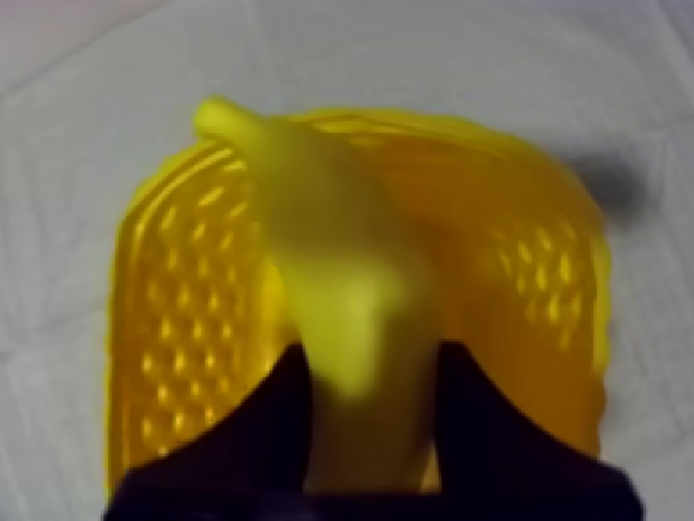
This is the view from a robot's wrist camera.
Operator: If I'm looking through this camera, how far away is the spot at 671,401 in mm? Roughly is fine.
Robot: 247 millimetres
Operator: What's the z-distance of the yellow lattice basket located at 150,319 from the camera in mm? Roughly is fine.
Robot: 200 millimetres
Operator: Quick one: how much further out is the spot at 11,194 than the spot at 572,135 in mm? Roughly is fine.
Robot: 57 millimetres
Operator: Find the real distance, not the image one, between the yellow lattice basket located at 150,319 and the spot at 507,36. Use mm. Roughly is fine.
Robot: 246 millimetres
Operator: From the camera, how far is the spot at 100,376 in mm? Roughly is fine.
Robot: 302 millimetres
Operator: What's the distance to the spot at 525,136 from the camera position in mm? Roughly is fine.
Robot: 278 millimetres
